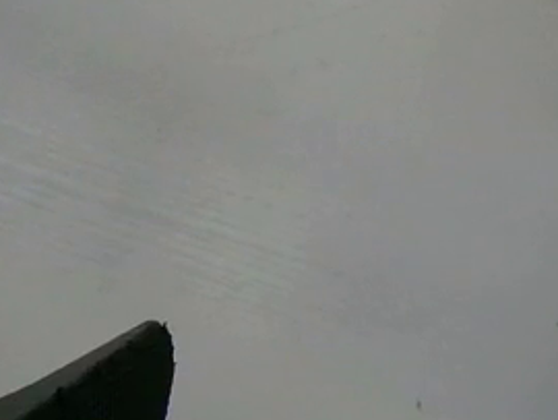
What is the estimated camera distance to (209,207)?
15.95 inches

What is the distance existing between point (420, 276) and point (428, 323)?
2.9cm

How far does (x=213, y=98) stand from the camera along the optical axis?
39.0 cm

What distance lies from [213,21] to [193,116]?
0.147 feet

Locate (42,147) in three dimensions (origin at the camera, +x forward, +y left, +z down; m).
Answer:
(0.388, 0.104, -0.028)

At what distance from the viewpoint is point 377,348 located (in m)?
0.440

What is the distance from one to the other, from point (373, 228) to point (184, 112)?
0.110 metres

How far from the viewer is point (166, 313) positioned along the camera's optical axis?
0.419 metres

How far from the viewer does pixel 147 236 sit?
406mm

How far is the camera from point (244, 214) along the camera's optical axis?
1.339ft

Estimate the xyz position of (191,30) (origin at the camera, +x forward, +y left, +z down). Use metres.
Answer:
(0.379, 0.038, -0.081)

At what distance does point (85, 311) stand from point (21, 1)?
0.479 feet

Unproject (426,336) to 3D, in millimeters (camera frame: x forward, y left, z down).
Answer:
(441, -81, 69)

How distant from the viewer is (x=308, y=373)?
17.29 inches

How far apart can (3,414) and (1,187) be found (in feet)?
0.992

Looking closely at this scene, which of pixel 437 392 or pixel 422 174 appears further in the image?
pixel 437 392

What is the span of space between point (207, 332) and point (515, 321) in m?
0.170

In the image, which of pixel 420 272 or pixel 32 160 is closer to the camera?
pixel 32 160

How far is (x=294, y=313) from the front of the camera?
1.403ft

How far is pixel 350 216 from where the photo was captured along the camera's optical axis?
415 mm

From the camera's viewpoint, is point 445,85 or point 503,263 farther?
point 503,263
